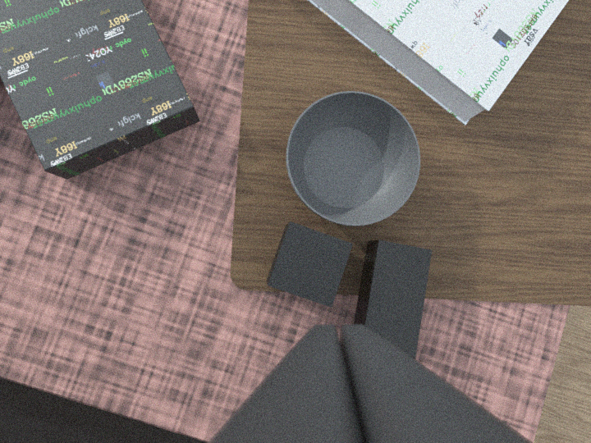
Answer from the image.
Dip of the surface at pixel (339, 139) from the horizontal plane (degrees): 0
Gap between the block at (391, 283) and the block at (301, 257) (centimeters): 2
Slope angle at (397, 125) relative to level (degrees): 78
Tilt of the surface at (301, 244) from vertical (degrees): 90
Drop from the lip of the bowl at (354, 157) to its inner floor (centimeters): 3
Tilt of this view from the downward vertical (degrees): 7
